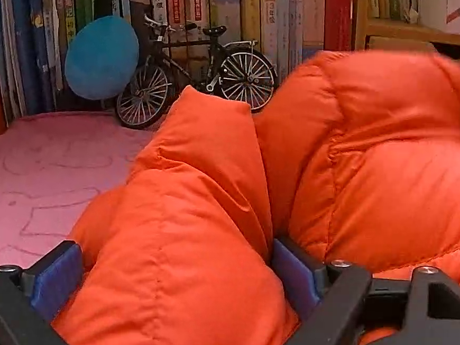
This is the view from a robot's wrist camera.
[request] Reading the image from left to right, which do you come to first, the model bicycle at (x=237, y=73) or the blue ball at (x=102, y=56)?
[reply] the blue ball
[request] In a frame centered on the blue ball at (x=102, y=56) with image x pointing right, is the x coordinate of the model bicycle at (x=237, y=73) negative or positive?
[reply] positive
